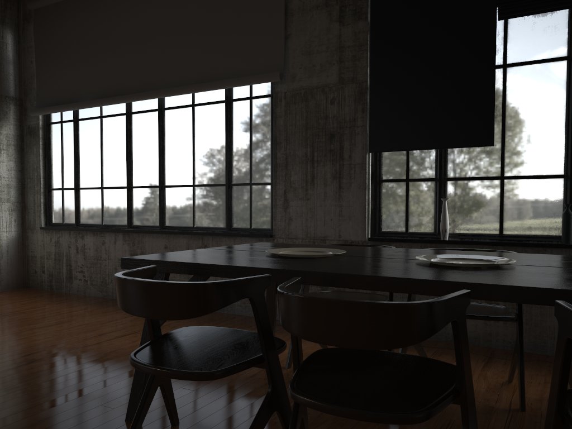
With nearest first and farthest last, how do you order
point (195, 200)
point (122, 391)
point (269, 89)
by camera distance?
1. point (122, 391)
2. point (269, 89)
3. point (195, 200)

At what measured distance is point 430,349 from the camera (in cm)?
458

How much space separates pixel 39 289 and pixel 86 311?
2.24m

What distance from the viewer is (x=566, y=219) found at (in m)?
4.29

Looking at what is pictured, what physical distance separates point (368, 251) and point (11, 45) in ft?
23.6

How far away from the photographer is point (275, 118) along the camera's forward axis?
5698mm

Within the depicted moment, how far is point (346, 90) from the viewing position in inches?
207

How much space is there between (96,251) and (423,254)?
17.8ft

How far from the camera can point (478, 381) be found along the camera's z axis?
12.3ft

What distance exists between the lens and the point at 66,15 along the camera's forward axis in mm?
7299

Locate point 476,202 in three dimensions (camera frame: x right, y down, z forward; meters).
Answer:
(1.83, -0.27, 4.77)

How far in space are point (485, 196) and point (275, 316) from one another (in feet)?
7.56

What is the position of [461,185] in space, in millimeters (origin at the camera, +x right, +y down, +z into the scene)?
(1713, -436, 4828)

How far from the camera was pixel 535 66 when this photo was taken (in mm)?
4478

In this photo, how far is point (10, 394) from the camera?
11.4 ft

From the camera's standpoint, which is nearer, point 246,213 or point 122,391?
point 122,391

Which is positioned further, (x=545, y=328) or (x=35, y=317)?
(x=35, y=317)

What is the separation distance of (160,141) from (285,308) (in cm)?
529

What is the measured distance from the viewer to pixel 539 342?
175 inches

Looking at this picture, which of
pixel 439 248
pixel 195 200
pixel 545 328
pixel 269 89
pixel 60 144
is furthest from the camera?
pixel 60 144

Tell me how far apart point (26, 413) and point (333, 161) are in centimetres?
365

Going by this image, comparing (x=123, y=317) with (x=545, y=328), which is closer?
(x=545, y=328)

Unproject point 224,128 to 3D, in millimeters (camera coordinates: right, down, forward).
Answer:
(-771, -1270, 6183)
